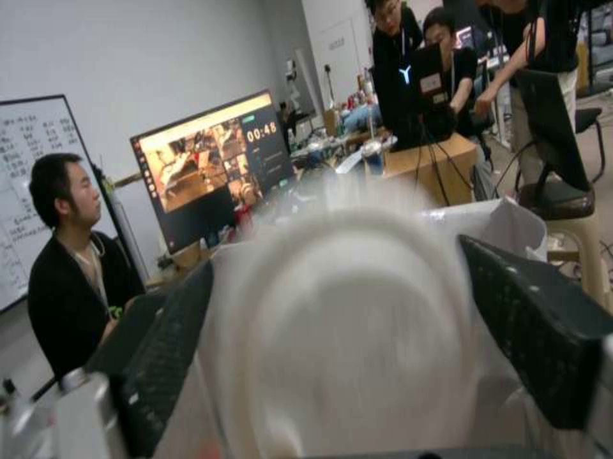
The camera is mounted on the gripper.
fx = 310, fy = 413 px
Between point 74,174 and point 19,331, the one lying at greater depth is point 19,331.
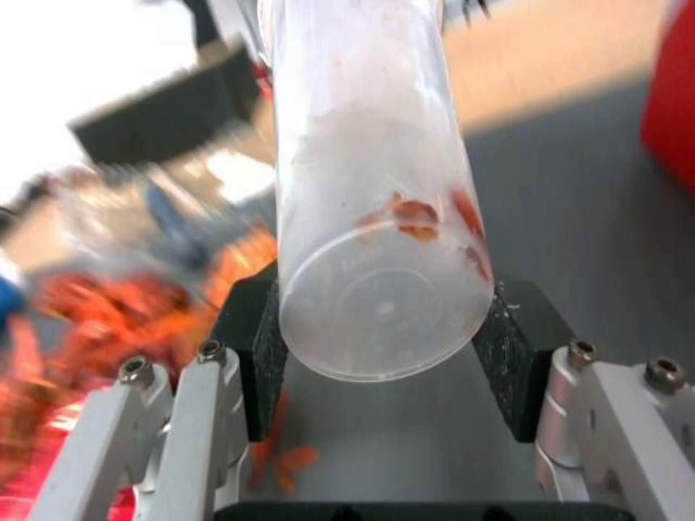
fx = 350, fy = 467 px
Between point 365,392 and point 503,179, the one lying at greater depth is point 503,179.
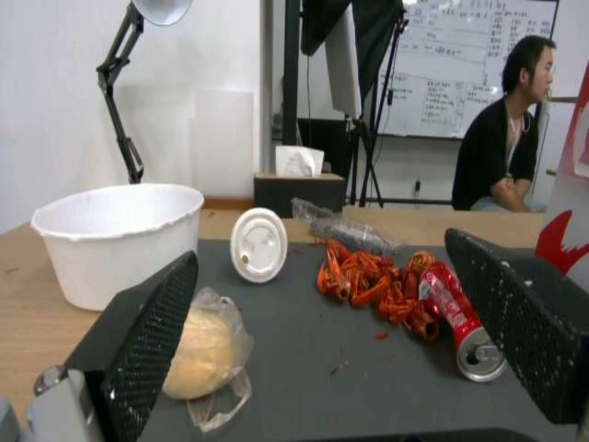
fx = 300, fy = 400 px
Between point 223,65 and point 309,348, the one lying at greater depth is point 223,65.
